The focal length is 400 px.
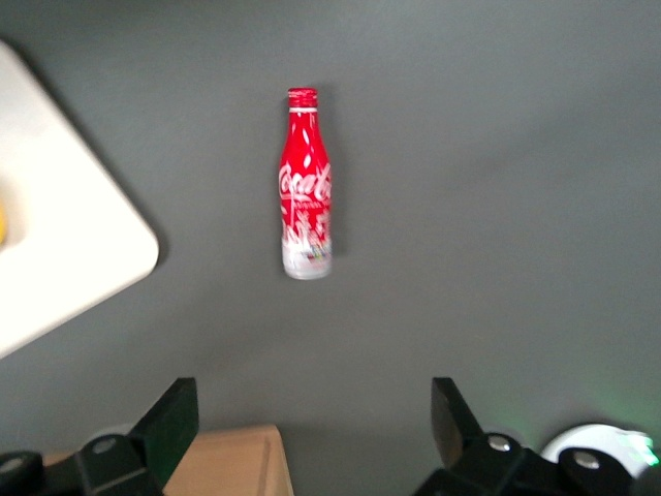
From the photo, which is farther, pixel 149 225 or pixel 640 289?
pixel 640 289

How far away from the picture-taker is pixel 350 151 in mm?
421

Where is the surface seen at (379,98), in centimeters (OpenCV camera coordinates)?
(4.5, -15.3, 40.5)

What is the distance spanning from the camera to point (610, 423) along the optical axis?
23.13 inches

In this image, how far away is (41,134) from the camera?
38.7 centimetres

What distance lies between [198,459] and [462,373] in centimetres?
36.0

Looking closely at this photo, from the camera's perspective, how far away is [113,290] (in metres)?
0.45

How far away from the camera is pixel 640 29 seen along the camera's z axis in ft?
1.32

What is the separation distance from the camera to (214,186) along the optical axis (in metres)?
0.42

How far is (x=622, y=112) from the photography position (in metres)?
0.43

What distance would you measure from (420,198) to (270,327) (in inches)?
9.24

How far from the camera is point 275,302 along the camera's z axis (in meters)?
0.47

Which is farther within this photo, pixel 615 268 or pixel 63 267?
pixel 615 268

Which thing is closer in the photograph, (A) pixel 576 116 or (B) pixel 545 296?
(A) pixel 576 116

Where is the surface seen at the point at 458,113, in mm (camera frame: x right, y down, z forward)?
(129, -143, 417)

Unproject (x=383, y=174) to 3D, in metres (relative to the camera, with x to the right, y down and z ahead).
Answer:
(0.053, -0.081, 0.433)

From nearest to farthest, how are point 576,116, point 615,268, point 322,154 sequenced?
point 322,154 → point 576,116 → point 615,268

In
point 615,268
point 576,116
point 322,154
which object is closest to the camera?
point 322,154

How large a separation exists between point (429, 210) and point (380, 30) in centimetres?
19.2

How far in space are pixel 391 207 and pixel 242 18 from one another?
0.24 meters

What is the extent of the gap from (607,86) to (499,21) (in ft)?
0.46

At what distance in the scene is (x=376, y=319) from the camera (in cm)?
49.4

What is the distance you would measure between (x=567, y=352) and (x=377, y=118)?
0.41m
